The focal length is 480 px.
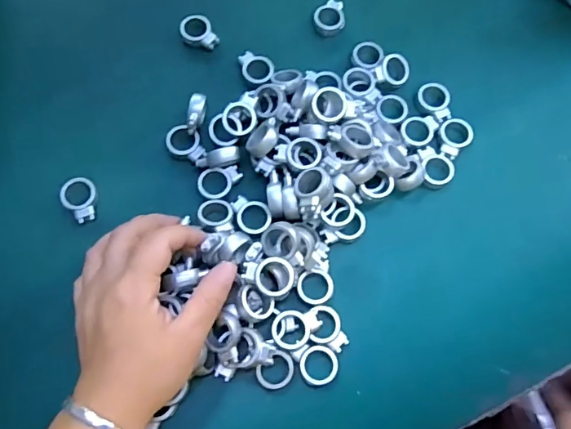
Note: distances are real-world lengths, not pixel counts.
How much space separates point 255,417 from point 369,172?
0.190 m

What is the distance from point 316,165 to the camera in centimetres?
34.8

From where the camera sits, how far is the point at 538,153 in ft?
1.291

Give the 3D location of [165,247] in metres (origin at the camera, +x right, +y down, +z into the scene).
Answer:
(-0.075, 0.020, 0.298)

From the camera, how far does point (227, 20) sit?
1.395 ft

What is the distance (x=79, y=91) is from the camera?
391 millimetres

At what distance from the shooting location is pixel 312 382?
1.065ft

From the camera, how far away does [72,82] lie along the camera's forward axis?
1.292 ft

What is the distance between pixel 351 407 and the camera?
0.327m

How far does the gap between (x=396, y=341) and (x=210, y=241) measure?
0.151 meters

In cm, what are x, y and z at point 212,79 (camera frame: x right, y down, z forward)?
(-6.2, -11.3, 40.8)

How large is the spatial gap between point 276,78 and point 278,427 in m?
0.264

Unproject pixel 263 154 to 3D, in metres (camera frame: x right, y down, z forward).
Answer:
(-0.017, -0.045, 0.363)

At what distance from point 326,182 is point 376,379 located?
14.2 centimetres

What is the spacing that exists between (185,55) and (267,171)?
136mm

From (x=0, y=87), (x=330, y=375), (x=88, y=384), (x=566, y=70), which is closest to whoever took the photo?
(x=88, y=384)

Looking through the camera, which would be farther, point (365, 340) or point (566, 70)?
point (566, 70)

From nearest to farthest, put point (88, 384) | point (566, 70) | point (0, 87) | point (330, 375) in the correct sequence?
1. point (88, 384)
2. point (330, 375)
3. point (0, 87)
4. point (566, 70)

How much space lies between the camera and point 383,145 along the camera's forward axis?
36.8 cm

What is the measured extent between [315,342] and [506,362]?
139mm

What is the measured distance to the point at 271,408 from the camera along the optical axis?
1.054 ft

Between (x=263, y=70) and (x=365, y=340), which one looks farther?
(x=263, y=70)

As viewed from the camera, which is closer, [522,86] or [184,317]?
[184,317]
